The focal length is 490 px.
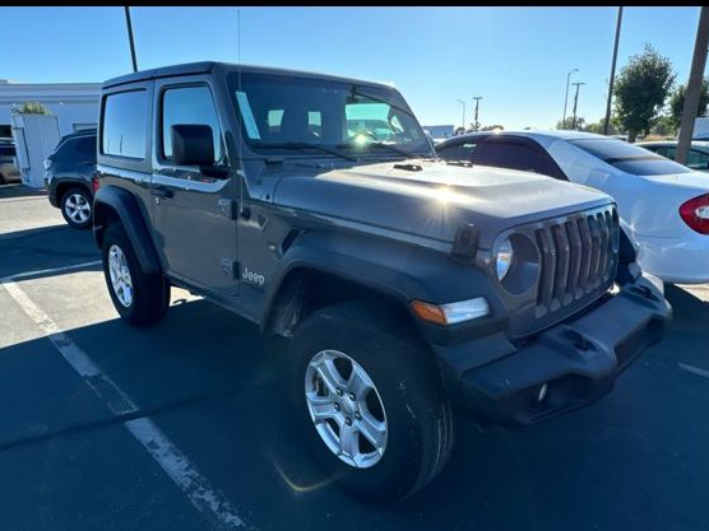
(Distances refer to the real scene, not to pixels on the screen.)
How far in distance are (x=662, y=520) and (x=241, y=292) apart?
8.54 ft

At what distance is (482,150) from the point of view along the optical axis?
583 cm

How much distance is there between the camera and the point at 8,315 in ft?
16.7

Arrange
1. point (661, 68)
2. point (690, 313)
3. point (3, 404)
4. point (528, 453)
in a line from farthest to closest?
point (661, 68) > point (690, 313) > point (3, 404) > point (528, 453)

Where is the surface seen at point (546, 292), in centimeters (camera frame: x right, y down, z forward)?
(90, 13, 231)

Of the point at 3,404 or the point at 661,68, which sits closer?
the point at 3,404

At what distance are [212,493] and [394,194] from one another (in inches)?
69.0

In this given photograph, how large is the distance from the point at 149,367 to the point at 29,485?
1.35 meters

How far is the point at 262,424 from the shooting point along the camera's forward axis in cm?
307

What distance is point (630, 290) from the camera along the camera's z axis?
288cm

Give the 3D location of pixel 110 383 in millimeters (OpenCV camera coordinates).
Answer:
(-1775, 864, 3617)

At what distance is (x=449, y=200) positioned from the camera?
2.22 metres

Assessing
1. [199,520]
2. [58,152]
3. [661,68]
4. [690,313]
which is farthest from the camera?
[661,68]

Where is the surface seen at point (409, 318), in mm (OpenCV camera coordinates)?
(251, 243, 2226)

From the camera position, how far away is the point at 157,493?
8.17 feet

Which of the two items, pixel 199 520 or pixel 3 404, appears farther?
pixel 3 404

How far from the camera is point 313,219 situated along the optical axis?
257 cm

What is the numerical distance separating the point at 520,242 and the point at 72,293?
5406 millimetres

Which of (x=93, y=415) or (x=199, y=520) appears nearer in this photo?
(x=199, y=520)

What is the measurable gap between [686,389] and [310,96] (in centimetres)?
339

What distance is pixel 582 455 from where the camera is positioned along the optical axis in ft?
9.13

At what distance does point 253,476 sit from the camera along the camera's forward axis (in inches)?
103

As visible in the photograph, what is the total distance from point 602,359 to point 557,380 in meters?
0.24
